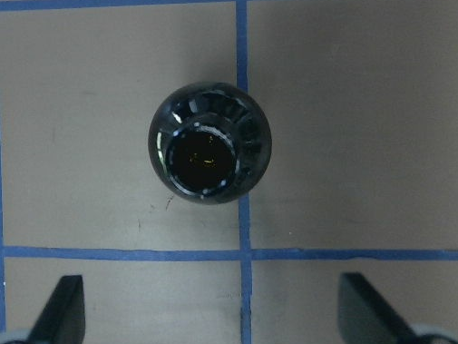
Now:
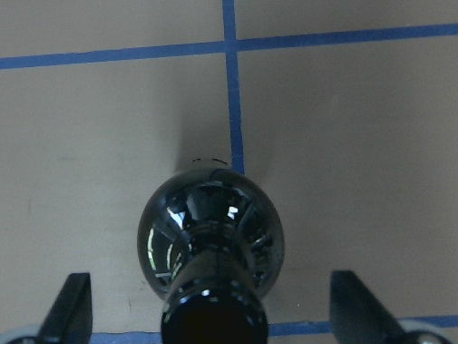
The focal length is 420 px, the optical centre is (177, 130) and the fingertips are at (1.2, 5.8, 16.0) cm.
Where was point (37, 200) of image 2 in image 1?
[60, 130]
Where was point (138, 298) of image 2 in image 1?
[147, 220]
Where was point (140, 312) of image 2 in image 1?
[148, 233]
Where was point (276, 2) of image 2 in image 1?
out of view
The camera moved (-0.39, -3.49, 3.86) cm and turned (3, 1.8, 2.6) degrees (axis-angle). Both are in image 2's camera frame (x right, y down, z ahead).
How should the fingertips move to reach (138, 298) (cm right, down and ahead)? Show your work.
Match in image 1: (147, 220)
Lens distortion: small
Without the rotation = (147, 220) rotated by (-3, -1.8, -2.6) degrees = (138, 245)
Shift in y = 245 − 298 = -53 px
Pixels from centre = 245 − 130 = 115 px
Depth = (focal length × move down − pixels from centre × move ahead) ÷ shift = (420 × (-3.49) − 115 × 3.86) ÷ (-53) = (-1465.8 − 443.9) ÷ (-53) = -1909.7 ÷ (-53) = 36.0 cm
Right of the camera = (x − centre x) × depth ÷ focal length = (138 − 177) × 36.0 ÷ 420 = -3.3 cm
Down from the camera = (y − centre y) × depth ÷ focal length = (298 − 130) × 36.0 ÷ 420 = 14.4 cm
From the fingertips = (right, down, depth) − fingertips = (-3.3, 14.4, 36.0) − (1.2, 5.8, 16.0) = (-4.5, 8.6, 20.0) cm
Would closing now pinch that exact spot? no
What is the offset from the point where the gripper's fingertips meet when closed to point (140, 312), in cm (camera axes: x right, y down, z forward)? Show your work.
Match in image 1: (148, 233)
Lens distortion: small
Without the rotation = (148, 233) rotated by (-3, -1.8, -2.6) degrees = (139, 258)
Shift in y = 258 − 312 = -54 px
Pixels from centre = 258 − 130 = 128 px
Depth = (focal length × move down − pixels from centre × move ahead) ÷ shift = (420 × (-3.49) − 128 × 3.86) ÷ (-54) = (-1465.8 − 494.08) ÷ (-54) = -1959.88 ÷ (-54) = 36.3 cm
Right of the camera = (x − centre x) × depth ÷ focal length = (140 − 177) × 36.3 ÷ 420 = -3.2 cm
Down from the camera = (y − centre y) × depth ÷ focal length = (312 − 130) × 36.3 ÷ 420 = 15.7 cm
From the fingertips = (right, down, depth) − fingertips = (-3.2, 15.7, 36.3) − (1.2, 5.8, 16.0) = (-4.4, 9.9, 20.3) cm
Would closing now pinch that exact spot? no
